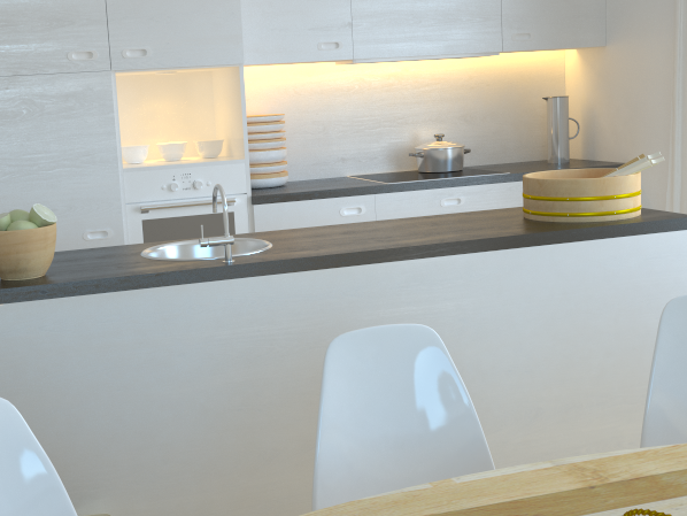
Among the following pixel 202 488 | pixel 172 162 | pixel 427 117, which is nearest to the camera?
pixel 202 488

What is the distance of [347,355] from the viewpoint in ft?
7.16

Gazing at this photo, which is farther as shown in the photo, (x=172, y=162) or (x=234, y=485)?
(x=172, y=162)

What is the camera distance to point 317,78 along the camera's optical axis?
529 centimetres

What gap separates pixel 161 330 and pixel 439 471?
36.1 inches

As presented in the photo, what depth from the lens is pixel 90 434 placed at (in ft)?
8.92

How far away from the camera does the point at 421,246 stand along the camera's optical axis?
2.98 m

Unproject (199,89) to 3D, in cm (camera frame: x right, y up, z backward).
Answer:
(-73, 85, -507)

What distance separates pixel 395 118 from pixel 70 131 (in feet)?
6.12

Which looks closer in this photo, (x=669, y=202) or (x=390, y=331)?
(x=390, y=331)

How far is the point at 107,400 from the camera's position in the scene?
8.93 feet

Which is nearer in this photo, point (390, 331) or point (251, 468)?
point (390, 331)

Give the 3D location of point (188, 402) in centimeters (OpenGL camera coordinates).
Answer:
(-43, -40, -280)

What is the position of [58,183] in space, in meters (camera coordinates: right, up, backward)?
(-1.24, 0.32, -4.33)

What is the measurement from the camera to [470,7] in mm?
5106

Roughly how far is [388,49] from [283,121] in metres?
0.62

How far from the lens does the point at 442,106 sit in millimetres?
5551

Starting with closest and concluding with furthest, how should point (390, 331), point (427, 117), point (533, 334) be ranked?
point (390, 331) → point (533, 334) → point (427, 117)

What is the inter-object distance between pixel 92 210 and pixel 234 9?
43.2 inches

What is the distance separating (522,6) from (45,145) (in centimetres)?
249

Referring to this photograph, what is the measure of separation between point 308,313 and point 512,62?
3.20m

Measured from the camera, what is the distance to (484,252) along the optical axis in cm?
305

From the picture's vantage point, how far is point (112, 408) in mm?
2729
